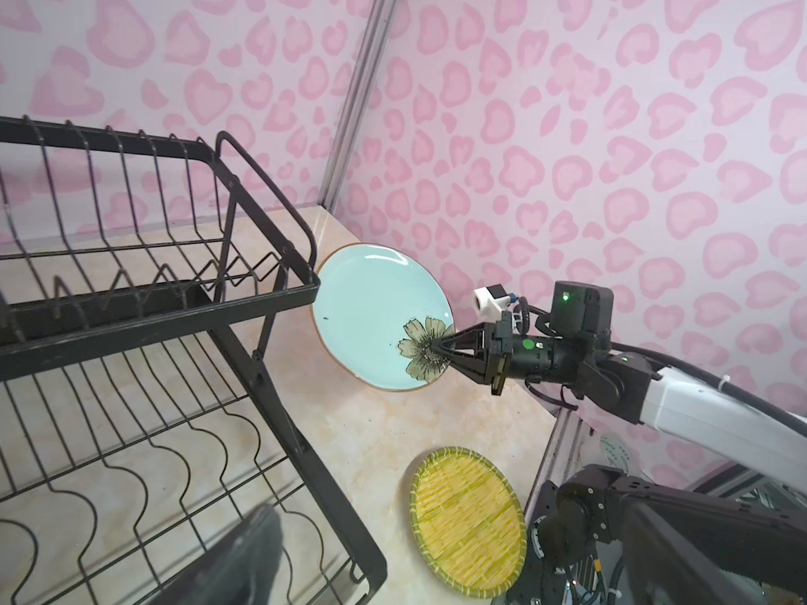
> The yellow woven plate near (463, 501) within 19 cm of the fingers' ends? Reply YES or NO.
NO
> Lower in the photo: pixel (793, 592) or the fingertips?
pixel (793, 592)
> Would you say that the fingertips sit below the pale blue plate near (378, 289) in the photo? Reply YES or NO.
YES
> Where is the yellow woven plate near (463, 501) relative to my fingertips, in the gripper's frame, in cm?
right by 2.6, then down by 34.9, then forward by 28.0
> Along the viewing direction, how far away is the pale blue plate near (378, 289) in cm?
47.5
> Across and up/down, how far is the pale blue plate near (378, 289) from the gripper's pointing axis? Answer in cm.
left by 8.7, then down by 9.2
